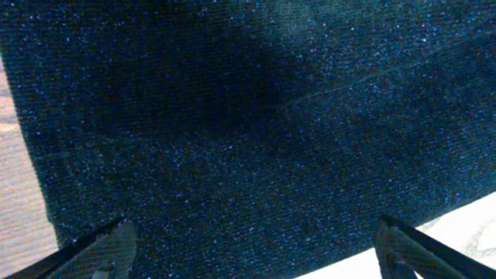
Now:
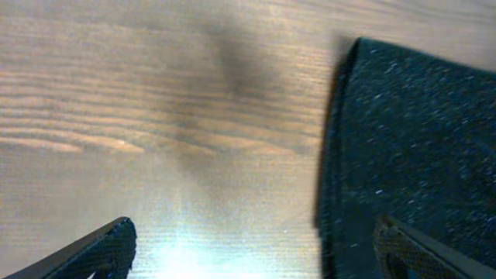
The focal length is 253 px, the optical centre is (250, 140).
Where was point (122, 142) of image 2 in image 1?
out of view
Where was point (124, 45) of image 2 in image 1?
out of view
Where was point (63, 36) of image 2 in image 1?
out of view
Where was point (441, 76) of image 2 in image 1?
out of view
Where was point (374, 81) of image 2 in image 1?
out of view
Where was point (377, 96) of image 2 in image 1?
out of view
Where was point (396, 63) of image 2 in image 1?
out of view
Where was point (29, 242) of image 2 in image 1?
out of view
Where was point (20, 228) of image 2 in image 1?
out of view
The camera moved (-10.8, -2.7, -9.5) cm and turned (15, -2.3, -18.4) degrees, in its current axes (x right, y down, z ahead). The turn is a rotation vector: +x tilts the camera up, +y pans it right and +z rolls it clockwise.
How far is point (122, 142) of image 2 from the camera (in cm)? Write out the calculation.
In image 1: out of view, so can't triangulate
Depth by eye ≈ 25.9 cm
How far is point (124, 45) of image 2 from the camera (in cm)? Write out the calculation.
In image 1: out of view, so can't triangulate
Depth by eye ≈ 27.8 cm
